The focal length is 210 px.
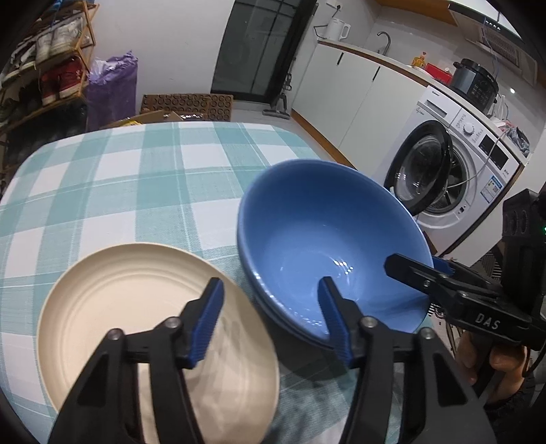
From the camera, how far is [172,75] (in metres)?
0.761

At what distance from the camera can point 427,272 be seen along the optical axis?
0.118 metres

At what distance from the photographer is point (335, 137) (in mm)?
1443

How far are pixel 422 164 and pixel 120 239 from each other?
112.1 centimetres

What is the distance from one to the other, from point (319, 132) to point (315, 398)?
176.5 centimetres

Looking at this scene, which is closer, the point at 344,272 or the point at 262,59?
the point at 344,272

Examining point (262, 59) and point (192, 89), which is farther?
point (262, 59)

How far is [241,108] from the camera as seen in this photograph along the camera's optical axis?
66.37 inches

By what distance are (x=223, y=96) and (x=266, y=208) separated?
42.32 inches

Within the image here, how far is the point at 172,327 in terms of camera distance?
0.069 m

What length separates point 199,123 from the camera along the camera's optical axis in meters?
0.401

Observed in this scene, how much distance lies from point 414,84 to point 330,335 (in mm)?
1344

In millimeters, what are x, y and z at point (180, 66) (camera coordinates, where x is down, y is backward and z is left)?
(-796, -737, 452)

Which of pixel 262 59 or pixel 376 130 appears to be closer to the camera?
pixel 376 130

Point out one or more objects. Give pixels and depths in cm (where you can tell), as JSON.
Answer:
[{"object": "washing machine", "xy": [453, 163]}, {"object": "checked tablecloth", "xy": [135, 188], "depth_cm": 24.1}, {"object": "cream plate", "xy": [113, 293], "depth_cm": 14.0}]

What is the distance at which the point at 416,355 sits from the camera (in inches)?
2.17

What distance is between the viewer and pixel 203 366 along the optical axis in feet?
0.433

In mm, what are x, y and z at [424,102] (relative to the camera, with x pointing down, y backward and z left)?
(-615, -694, -757)
